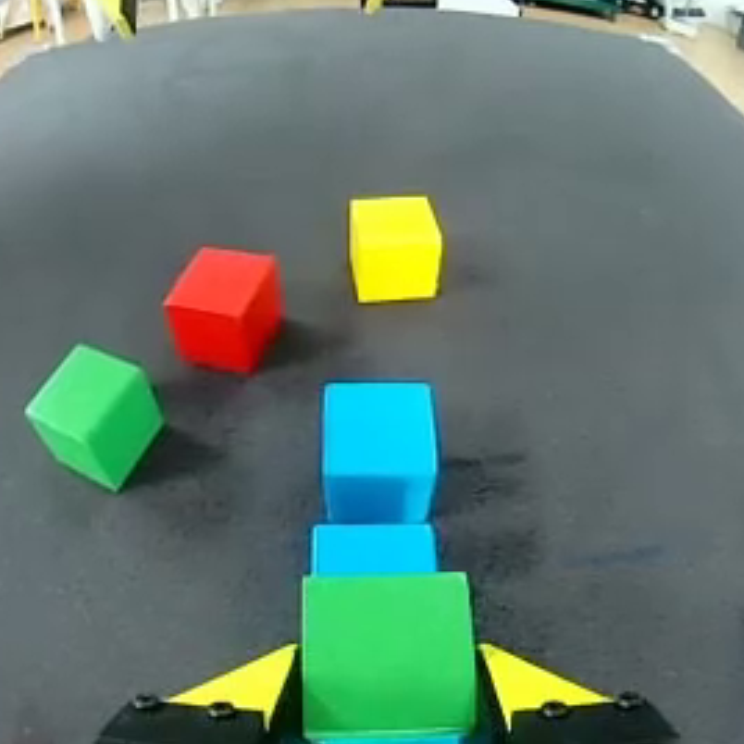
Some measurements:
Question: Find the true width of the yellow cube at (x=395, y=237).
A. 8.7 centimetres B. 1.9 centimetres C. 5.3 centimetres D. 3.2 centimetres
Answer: D.

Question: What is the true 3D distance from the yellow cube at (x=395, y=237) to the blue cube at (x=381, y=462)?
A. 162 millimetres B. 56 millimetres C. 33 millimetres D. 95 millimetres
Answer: D.

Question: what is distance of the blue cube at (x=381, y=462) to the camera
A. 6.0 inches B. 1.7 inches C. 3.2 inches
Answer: A.

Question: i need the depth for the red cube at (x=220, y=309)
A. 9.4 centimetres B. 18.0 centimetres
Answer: B.

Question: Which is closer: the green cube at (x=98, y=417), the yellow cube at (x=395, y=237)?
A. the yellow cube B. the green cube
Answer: B.

